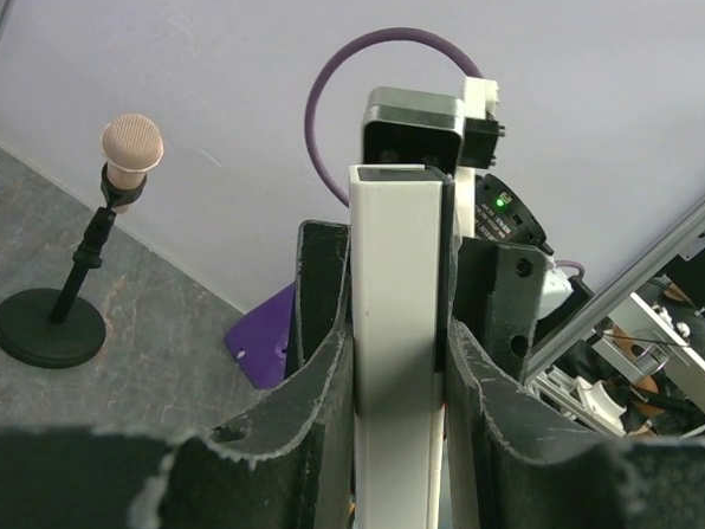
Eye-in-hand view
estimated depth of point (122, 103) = 0.846 metres
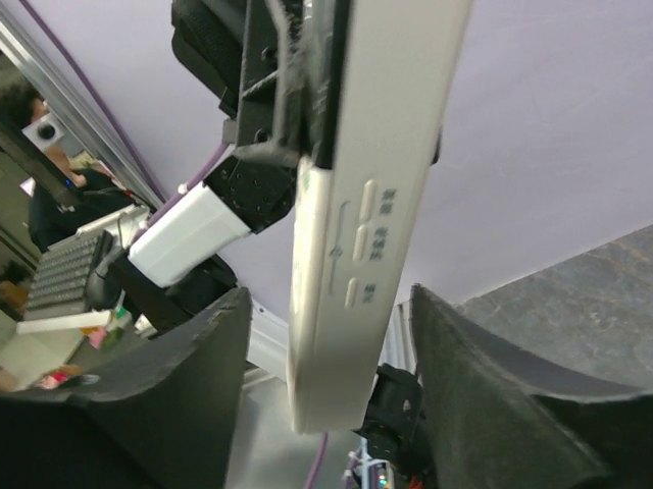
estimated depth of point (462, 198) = 0.706 metres
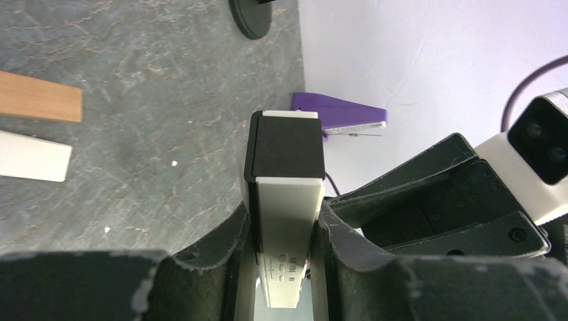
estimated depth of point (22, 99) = 0.176 metres
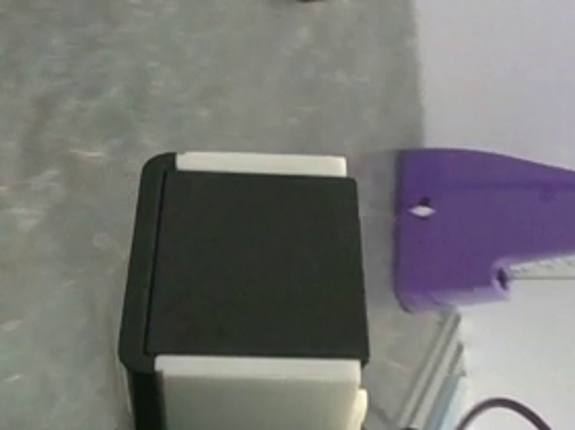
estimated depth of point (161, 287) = 0.086 metres
